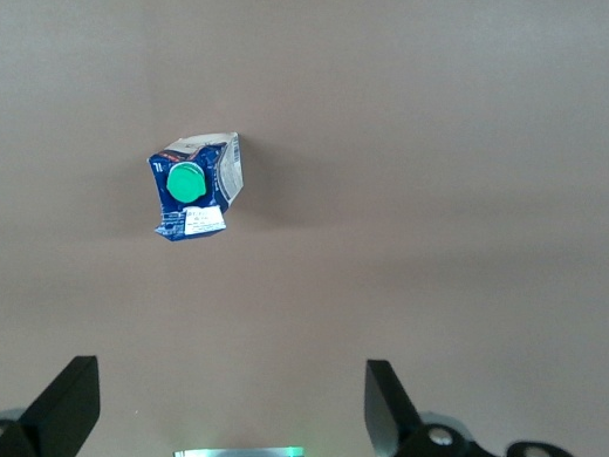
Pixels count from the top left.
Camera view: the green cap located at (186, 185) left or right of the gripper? Pretty sure it's left.
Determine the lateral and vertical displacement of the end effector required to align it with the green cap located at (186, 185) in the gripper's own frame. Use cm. You'd move 5.5 cm left and 5.0 cm up.
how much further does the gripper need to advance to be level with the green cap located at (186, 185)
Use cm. Approx. 23.3 cm.
